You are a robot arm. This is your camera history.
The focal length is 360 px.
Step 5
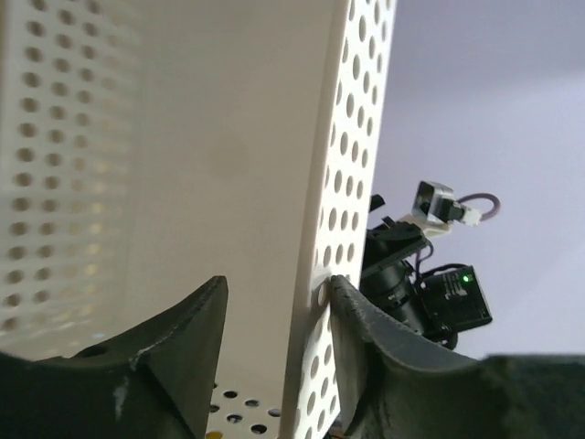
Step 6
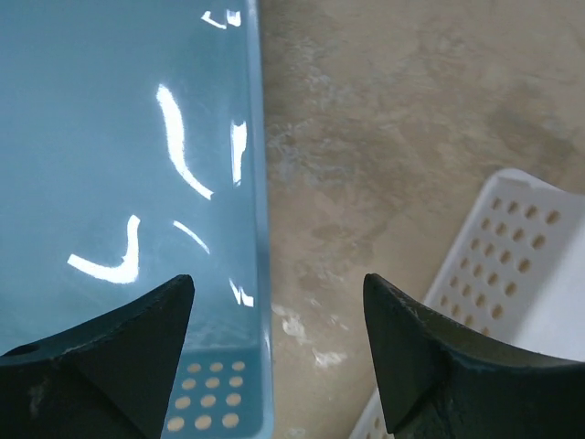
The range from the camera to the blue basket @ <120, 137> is 22.8 centimetres.
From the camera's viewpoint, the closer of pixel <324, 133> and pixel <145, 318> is pixel <145, 318>.
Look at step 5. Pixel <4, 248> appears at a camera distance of 19.3 centimetres.
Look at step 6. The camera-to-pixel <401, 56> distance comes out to 22.8 centimetres.
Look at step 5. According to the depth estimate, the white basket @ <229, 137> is 21.6 centimetres from the camera.
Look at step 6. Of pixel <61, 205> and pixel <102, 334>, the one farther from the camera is pixel <61, 205>.
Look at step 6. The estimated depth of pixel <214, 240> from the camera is 24.3 centimetres.
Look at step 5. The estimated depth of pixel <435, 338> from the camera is 39.9 centimetres.
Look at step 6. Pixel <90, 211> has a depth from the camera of 23.5 centimetres.
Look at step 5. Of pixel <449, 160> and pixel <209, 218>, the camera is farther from pixel <449, 160>.
